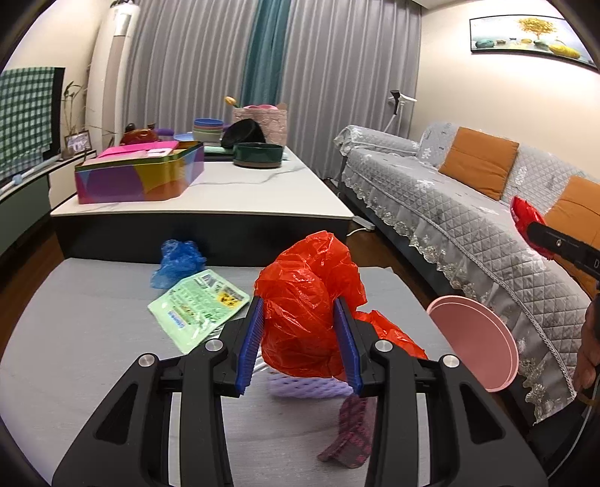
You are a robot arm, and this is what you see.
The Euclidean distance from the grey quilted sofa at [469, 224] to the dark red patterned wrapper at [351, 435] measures 74.7 cm.
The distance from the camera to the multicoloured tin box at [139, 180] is 30.4 cm.
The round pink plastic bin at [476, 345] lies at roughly 39.7 cm from the camera.
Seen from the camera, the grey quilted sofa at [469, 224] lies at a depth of 62.8 cm.
